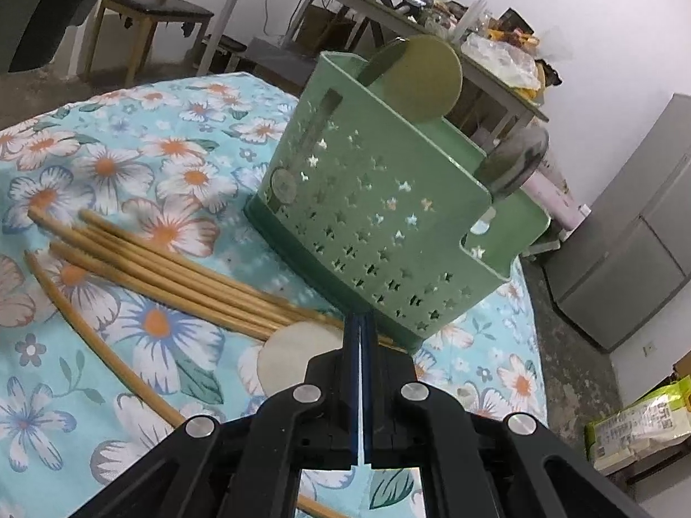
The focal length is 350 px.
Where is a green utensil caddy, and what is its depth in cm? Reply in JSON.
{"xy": [371, 204], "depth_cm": 21.3}
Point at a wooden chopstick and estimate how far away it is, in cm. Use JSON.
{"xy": [129, 378], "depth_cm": 13.2}
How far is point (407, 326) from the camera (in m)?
0.250
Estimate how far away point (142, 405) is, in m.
0.127
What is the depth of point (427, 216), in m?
0.200
